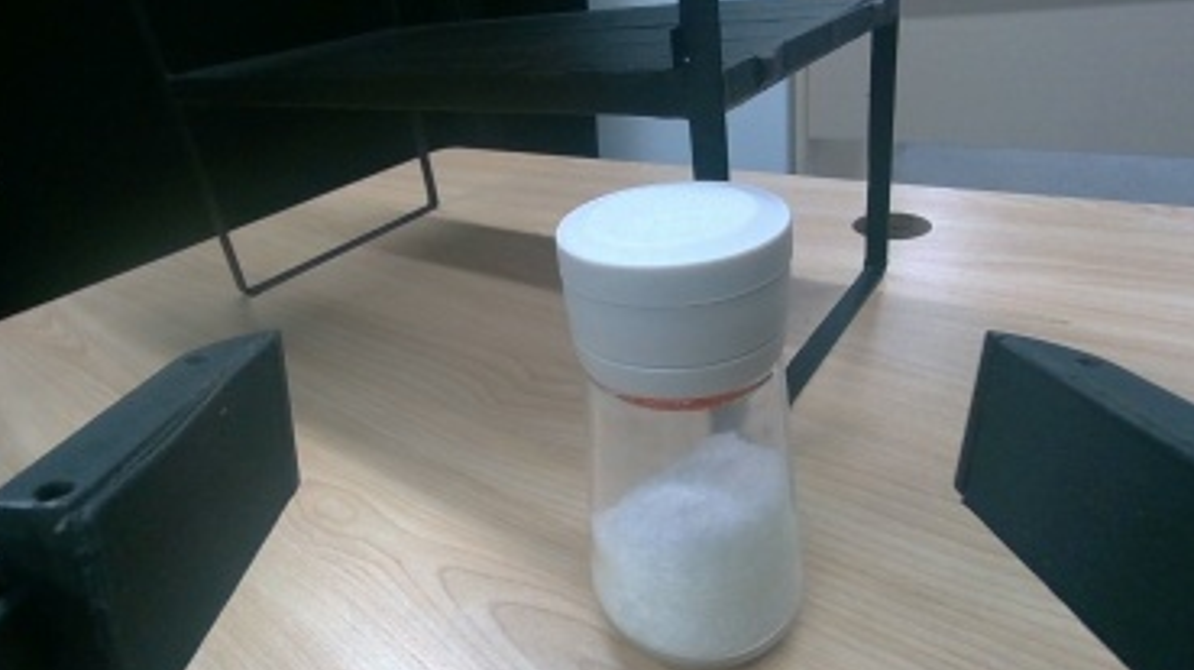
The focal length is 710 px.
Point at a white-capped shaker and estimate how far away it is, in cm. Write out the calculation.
Pixel: (681, 438)
Opposite edges: (592, 427), (789, 421)
Size in the image = √((789 − 592)² + (427 − 421)²) = 197 px
Actual size ≈ 5.3 cm
Distance = focal length × actual size ÷ size in the image = 710 × 5.3 ÷ 197 = 19.1 cm
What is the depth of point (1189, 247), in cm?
39.9
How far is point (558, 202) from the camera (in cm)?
62.2
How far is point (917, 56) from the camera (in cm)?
139.4
